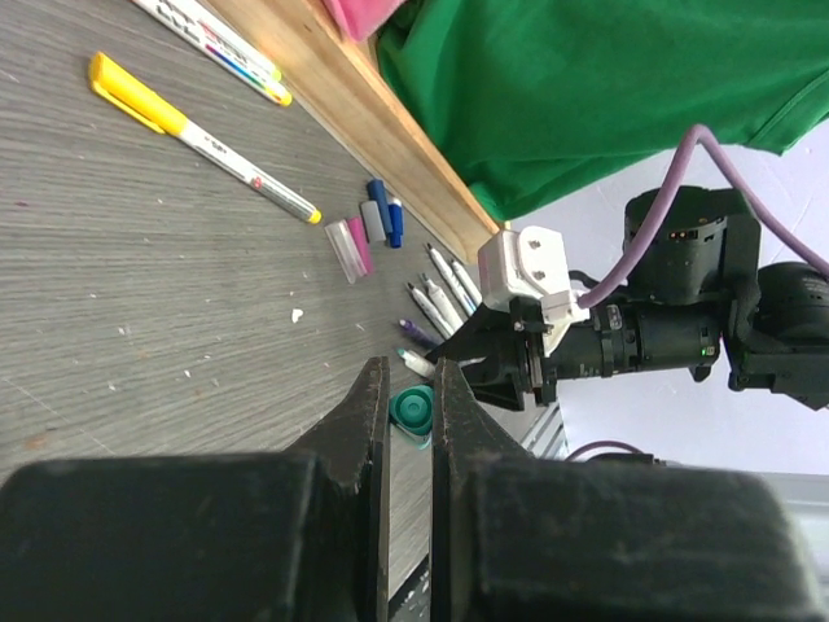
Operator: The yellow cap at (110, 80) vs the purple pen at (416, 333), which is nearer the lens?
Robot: The yellow cap.
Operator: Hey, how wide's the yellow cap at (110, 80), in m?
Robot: ~0.013 m.
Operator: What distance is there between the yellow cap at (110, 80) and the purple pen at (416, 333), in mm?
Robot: ~264 mm.
